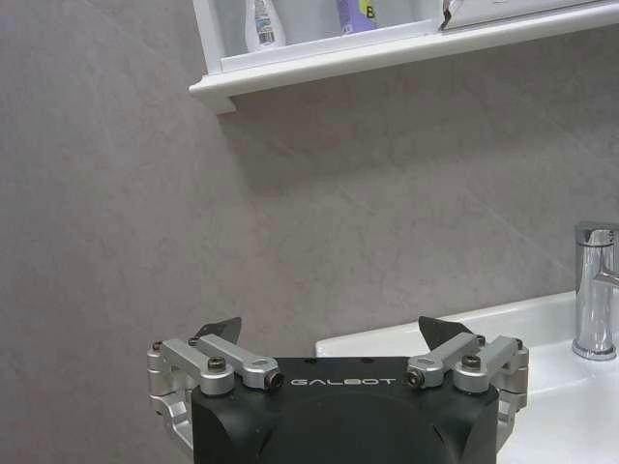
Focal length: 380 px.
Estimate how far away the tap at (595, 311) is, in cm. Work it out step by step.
Real size ≈ 19.3 cm
Edges: (594, 360), (598, 222)
Apparent size = √((598 - 594)² + (360 - 222)²) = 138 px
Depth = focal length · real size / apparent size = 380 · 19.3 / 138 = 53.1 cm
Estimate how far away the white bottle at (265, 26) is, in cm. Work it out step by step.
Real size ≈ 4.4 cm
Edges: (246, 26), (281, 26)
Apparent size = 281 - 246 = 35 px
Depth = focal length · real size / apparent size = 380 · 4.4 / 35 = 47.8 cm
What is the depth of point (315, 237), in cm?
57.0
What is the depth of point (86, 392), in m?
0.597
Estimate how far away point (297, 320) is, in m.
0.589
